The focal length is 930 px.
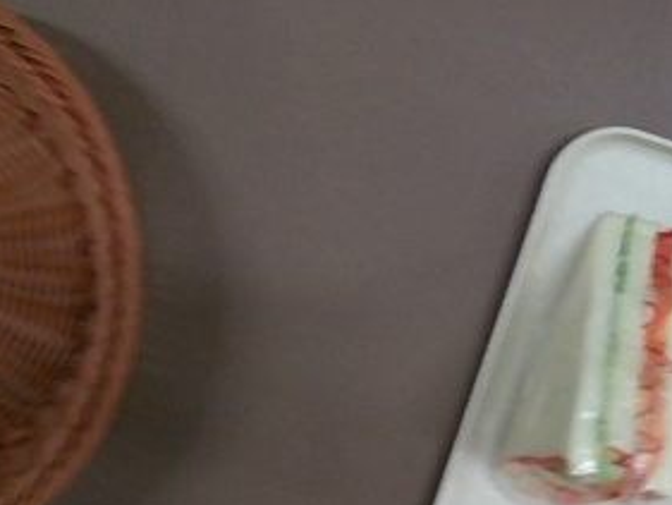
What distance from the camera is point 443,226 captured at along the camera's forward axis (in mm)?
461

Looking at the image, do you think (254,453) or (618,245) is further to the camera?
(254,453)

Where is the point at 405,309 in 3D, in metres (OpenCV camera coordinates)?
(0.035, 0.029, 0.466)

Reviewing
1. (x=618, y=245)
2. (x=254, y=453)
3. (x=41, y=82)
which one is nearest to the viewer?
(x=41, y=82)

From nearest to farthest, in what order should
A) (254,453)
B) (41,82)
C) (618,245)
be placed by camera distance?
(41,82) < (618,245) < (254,453)

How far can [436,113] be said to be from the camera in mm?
458

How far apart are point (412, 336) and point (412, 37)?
14.7 centimetres

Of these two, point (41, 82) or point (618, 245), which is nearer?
point (41, 82)

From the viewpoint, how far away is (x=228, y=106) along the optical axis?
469 millimetres

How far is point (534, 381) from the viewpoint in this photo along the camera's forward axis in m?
0.458

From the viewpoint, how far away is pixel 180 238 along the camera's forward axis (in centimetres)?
47.5

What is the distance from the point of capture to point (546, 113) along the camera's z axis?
45.2cm

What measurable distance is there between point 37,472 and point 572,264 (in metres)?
0.277

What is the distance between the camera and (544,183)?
0.454 meters

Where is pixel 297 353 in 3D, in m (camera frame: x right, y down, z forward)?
(-0.019, 0.052, 0.473)

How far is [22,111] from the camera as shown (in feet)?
1.528

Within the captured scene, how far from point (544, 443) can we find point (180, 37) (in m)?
0.270

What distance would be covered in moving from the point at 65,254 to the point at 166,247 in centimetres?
5.0

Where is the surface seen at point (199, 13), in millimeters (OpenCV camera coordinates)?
(-67, -118, 468)

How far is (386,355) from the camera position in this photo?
468 millimetres

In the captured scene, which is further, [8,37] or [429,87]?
[429,87]

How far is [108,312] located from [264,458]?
0.115 meters

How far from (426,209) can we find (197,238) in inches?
4.60
